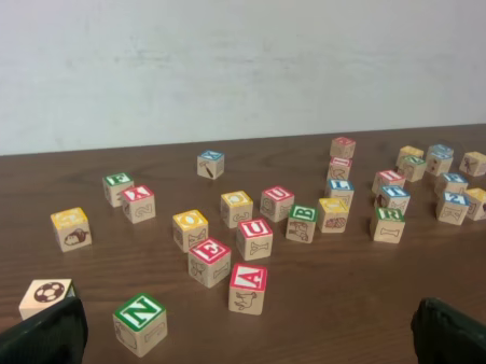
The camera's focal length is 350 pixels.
After a quarter turn to the right, which edge would the block @ (140, 319) be closer to, the bottom or top?
A) bottom
B) top
Answer: B
If the red-faced cube @ (255, 233) shifted slightly right in the frame, would the horizontal distance between the red-faced cube @ (255, 233) and the block @ (140, 319) shrink?
A) no
B) yes
Answer: A
Rejecting the object shown higher in the frame, which of the red-faced cube @ (255, 233) or the block @ (140, 319) would be chosen?
A) the red-faced cube
B) the block
Answer: B
